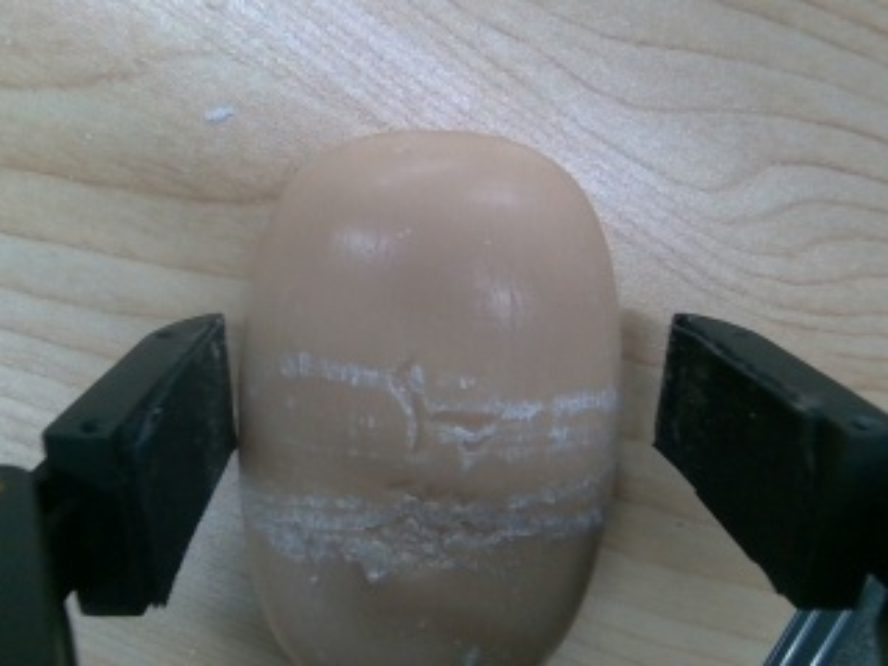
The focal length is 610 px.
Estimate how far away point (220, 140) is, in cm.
10.0
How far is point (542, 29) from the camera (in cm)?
9.6
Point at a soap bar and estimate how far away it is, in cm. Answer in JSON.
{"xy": [431, 403], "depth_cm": 7.2}
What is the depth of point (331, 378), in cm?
7.3
